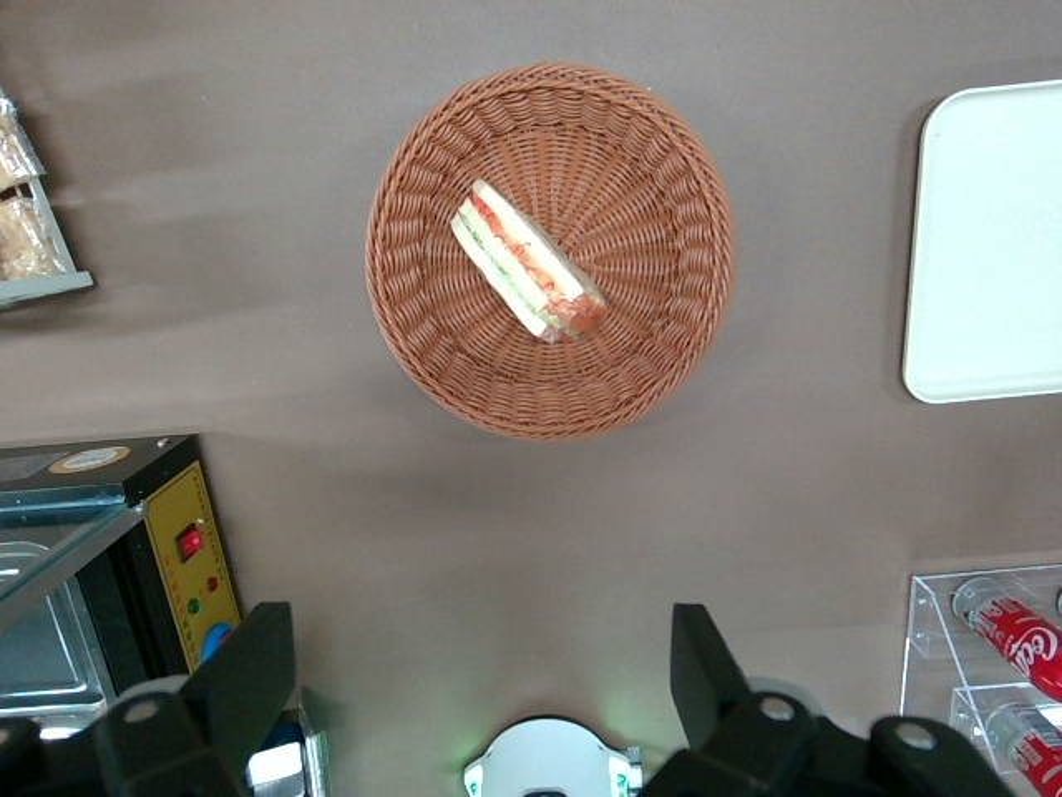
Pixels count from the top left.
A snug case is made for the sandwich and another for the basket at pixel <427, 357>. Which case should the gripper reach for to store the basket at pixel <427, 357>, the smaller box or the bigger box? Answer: The bigger box.
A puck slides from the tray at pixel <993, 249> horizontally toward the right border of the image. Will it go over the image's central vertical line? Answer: No.
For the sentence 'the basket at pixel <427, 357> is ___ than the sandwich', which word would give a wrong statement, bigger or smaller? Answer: Smaller.
